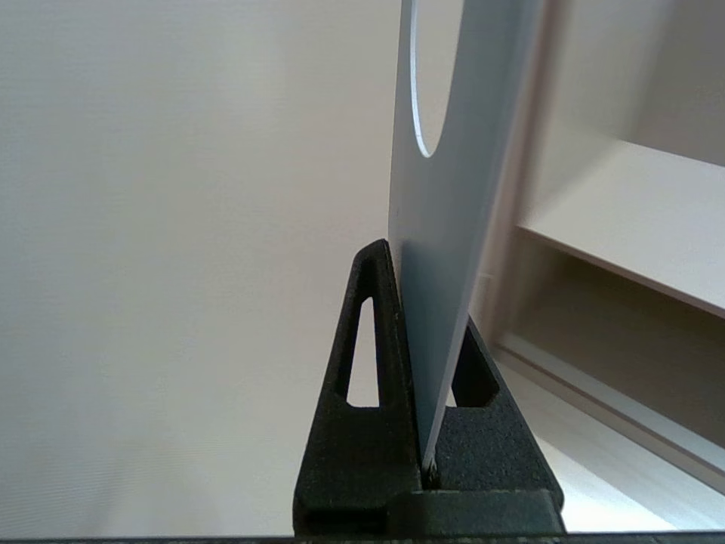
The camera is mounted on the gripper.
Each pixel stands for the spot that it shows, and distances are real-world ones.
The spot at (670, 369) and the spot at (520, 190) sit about 23.8 inches from each other.
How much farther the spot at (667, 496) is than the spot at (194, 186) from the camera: 27.2 inches.
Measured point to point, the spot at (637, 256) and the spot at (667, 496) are 18.2 inches apart.
